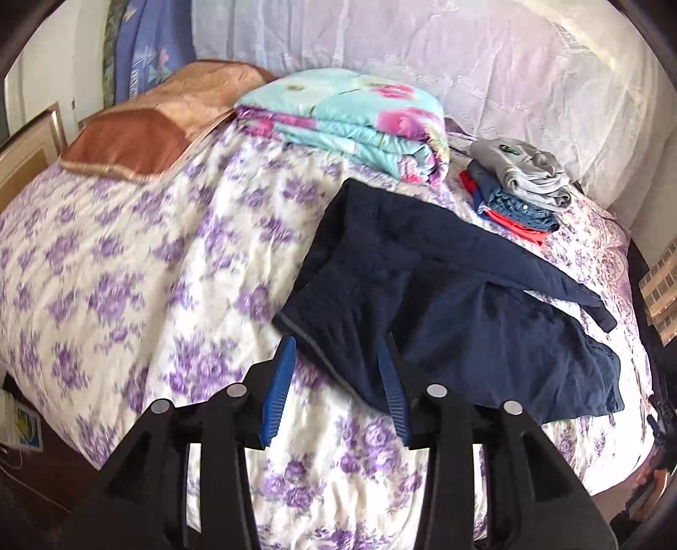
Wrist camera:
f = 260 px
Find the purple-flowered bed cover. Give the pixel, then the depth in mm.
Answer: 127,262, 237 mm
Where in the image do you see the folded turquoise floral quilt, and how far from the camera (in mm)?
Answer: 356,119, 419 mm
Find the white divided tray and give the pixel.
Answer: I don't see a white divided tray.
